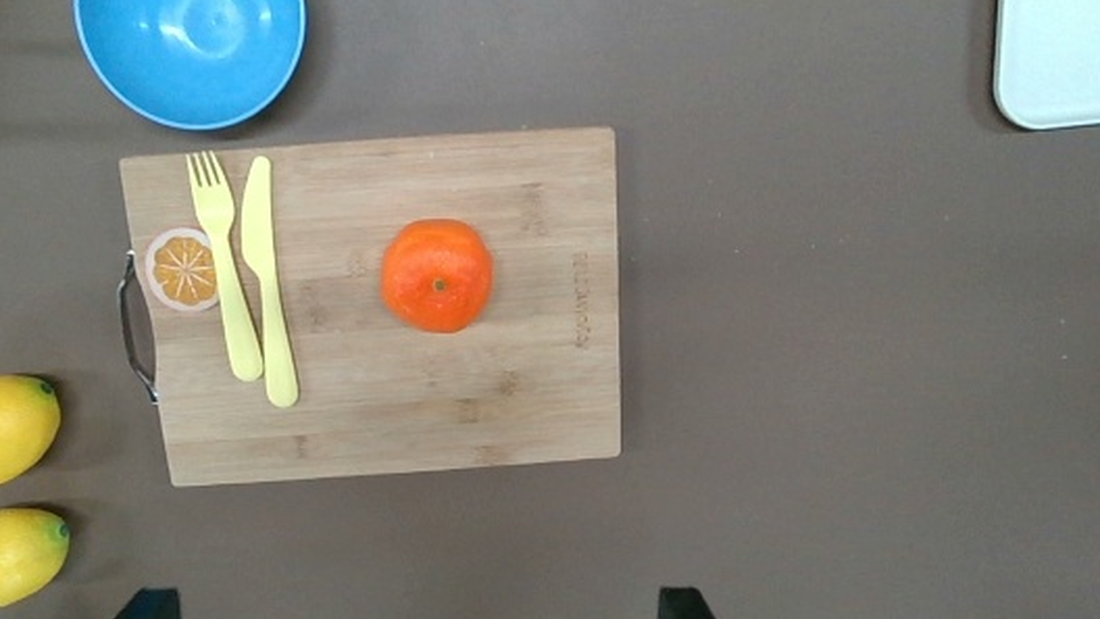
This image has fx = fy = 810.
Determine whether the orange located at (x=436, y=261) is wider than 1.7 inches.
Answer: Yep
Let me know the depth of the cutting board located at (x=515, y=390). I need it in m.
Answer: 0.581 meters
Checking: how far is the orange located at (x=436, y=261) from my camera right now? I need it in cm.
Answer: 49.7 centimeters
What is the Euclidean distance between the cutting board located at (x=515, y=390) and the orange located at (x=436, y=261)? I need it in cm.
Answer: 13.3 centimeters
